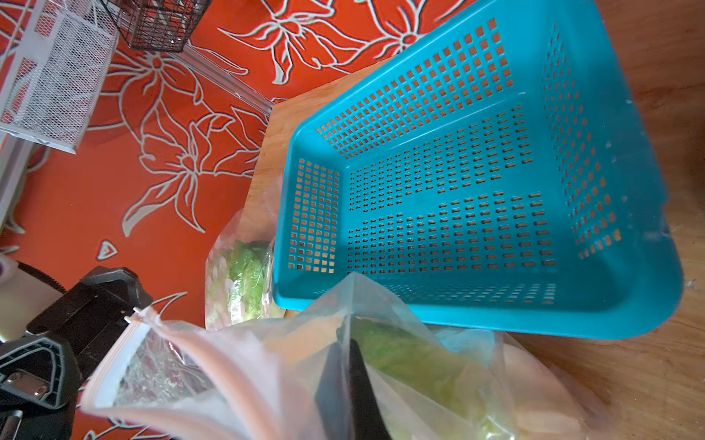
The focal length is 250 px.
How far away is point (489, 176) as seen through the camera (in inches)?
11.12

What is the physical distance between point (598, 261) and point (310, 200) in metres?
0.330

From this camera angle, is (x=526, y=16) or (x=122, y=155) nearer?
(x=526, y=16)

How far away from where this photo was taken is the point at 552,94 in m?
0.221

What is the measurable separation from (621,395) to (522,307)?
0.400 feet

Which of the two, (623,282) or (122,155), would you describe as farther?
(122,155)

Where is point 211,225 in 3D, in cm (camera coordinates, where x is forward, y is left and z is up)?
(72.4, 39.2, -3.0)

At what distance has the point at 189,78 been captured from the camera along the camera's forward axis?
654 mm

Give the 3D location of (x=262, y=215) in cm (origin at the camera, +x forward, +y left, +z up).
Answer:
(48.7, 16.3, -0.2)

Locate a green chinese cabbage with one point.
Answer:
(412, 358)

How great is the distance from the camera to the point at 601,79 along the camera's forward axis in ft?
0.500

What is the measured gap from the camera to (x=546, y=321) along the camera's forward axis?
0.143 metres

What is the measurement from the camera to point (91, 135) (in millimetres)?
540

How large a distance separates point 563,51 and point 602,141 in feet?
0.262

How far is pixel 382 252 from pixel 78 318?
337 mm

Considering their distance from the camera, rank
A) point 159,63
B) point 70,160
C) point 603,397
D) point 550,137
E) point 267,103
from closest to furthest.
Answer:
point 603,397 → point 550,137 → point 70,160 → point 159,63 → point 267,103

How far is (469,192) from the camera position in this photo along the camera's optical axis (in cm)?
29.4

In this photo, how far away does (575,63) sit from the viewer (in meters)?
0.167
